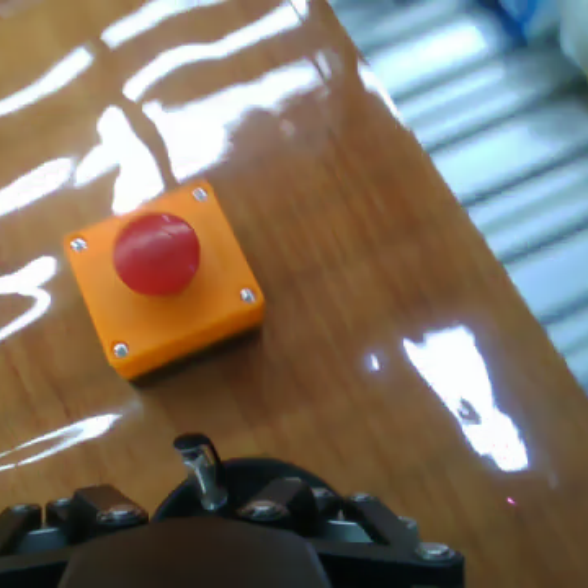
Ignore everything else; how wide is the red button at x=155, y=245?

3.6cm

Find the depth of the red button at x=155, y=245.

31.4cm

